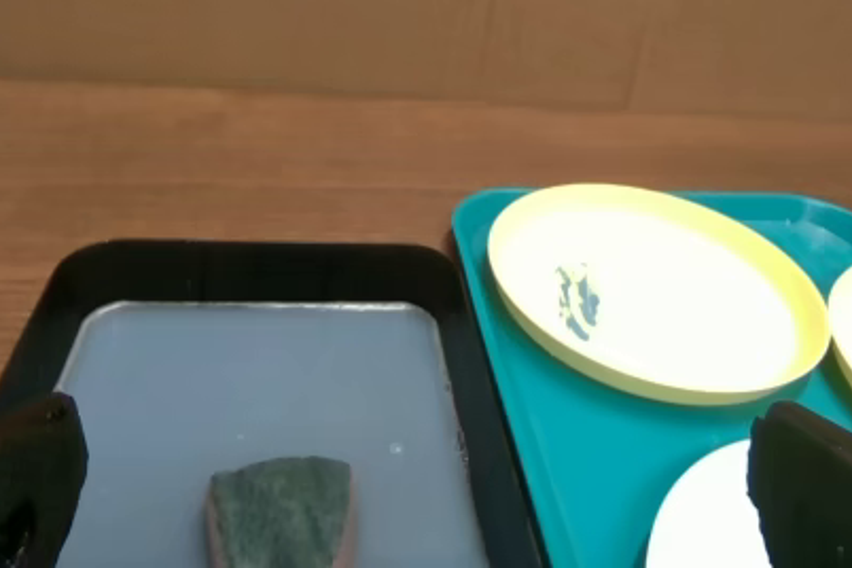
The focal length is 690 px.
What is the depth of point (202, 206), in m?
0.437
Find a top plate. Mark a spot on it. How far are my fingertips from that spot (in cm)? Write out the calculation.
Where the fingertips would meet: pixel (412, 432), depth ≈ 9.5 cm
Top plate: pixel (655, 293), depth ≈ 39.8 cm
Forward = object depth − fingertip depth = 39.8 − 9.5 = 30.3 cm
Right of the fingertips ≈ 13.8 cm
Down from the fingertips ≈ 2.7 cm
Straight-line distance = √(forward² + right² + down²) = √(30.3² + 13.8² + 2.7²) = 33.4 cm
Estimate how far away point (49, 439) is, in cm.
8.6
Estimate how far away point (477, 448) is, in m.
0.285
